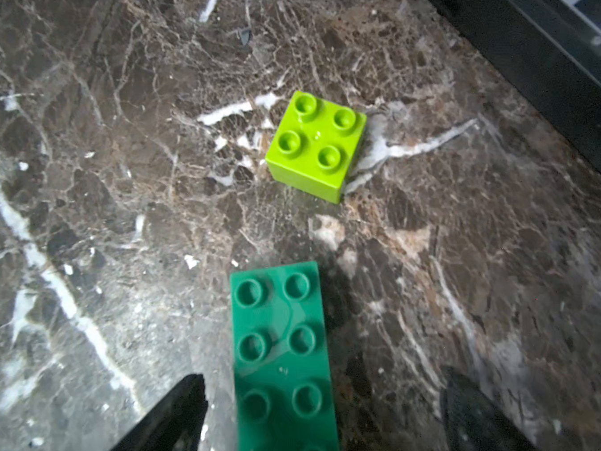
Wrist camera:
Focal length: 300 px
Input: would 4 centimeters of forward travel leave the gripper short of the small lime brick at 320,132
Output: yep
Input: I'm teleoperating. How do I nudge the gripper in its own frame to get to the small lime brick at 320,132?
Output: left 0.1 centimeters, then up 6.2 centimeters, then forward 5.6 centimeters
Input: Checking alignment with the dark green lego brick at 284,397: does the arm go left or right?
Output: left
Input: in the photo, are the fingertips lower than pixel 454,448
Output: nope
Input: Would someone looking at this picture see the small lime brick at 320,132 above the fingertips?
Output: yep
